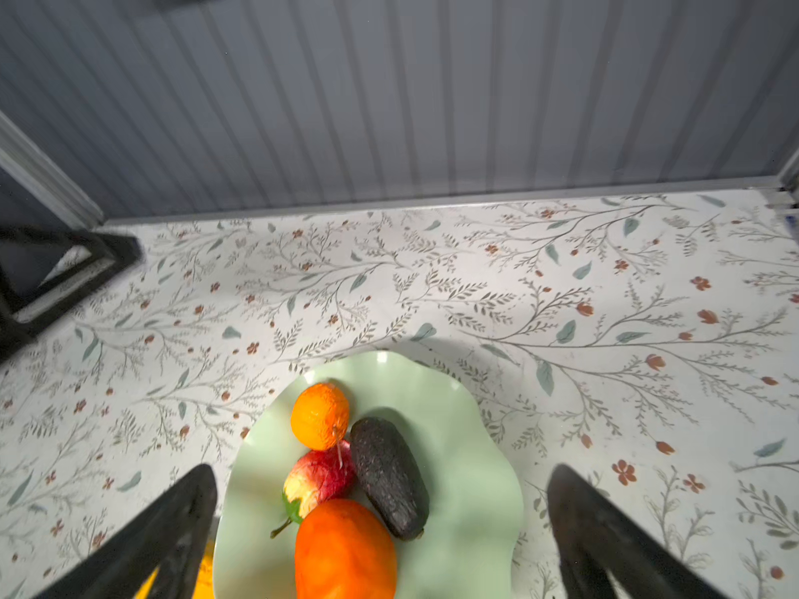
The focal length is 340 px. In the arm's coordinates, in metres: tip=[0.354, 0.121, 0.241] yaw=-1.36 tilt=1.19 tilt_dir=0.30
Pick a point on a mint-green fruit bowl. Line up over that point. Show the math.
Mint-green fruit bowl: at (455, 562)
Where the gripper would land: (438, 559)
Error right in the image ≈ 0.012 m
Error up in the image ≈ -0.003 m
Image right, in the arm's axes = (cos(yaw), sin(yaw)) = (cos(-1.36), sin(-1.36)) = (0.209, -0.978)
Image up, in the arm's axes = (-sin(yaw), cos(yaw)) = (0.978, 0.209)
Move = error right × image right + error up × image up = 0.012 × (0.209, -0.978) + (-0.003) × (0.978, 0.209) = (0.000, -0.012) m
Goal = tip + move = (0.354, 0.121) + (0.000, -0.012) = (0.354, 0.109) m
Distance to move = √(0.000² + (-0.012)²) = 0.012 m
Lined up to begin with (within 0.02 m)? 0.012 < 0.02, so yes
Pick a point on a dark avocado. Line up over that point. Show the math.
Dark avocado: at (385, 464)
Where the gripper would land: (438, 559)
Error right in the image ≈ -0.033 m
Error up in the image ≈ 0.054 m
Image right, in the arm's axes = (cos(yaw), sin(yaw)) = (cos(-1.36), sin(-1.36)) = (0.209, -0.978)
Image up, in the arm's axes = (-sin(yaw), cos(yaw)) = (0.978, 0.209)
Move = error right × image right + error up × image up = -0.033 × (0.209, -0.978) + 0.054 × (0.978, 0.209) = (0.046, 0.044) m
Goal = tip + move = (0.354, 0.121) + (0.046, 0.044) = (0.400, 0.165) m
Distance to move = √(0.046² + 0.044²) = 0.064 m
Lined up to begin with (within 0.02 m)? 0.064 ≥ 0.02, so no
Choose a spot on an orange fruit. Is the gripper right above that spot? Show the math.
Orange fruit: at (345, 556)
Where the gripper would land: (438, 559)
Error right in the image ≈ -0.056 m
Error up in the image ≈ -0.001 m
Image right, in the arm's axes = (cos(yaw), sin(yaw)) = (cos(-1.36), sin(-1.36)) = (0.209, -0.978)
Image up, in the arm's axes = (-sin(yaw), cos(yaw)) = (0.978, 0.209)
Move = error right × image right + error up × image up = -0.056 × (0.209, -0.978) + (-0.001) × (0.978, 0.209) = (-0.013, 0.055) m
Goal = tip + move = (0.354, 0.121) + (-0.013, 0.055) = (0.341, 0.176) m
Distance to move = √((-0.013)² + 0.055²) = 0.057 m
Lined up (within 0.02 m)? 0.057 ≥ 0.02, so no
